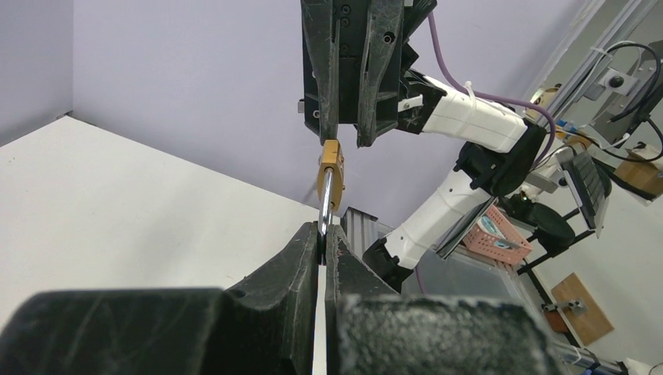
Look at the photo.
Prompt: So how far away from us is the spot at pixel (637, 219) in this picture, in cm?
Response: 218.3 centimeters from the camera.

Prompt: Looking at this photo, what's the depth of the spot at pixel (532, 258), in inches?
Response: I'd estimate 85.8 inches.

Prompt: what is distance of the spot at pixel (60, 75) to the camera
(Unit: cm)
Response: Approximately 73.9 centimeters.

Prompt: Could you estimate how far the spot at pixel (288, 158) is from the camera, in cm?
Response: 86.9 centimeters from the camera.

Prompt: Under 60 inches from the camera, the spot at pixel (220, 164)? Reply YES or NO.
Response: YES

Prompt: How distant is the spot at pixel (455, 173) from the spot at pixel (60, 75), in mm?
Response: Looks like 854 millimeters.

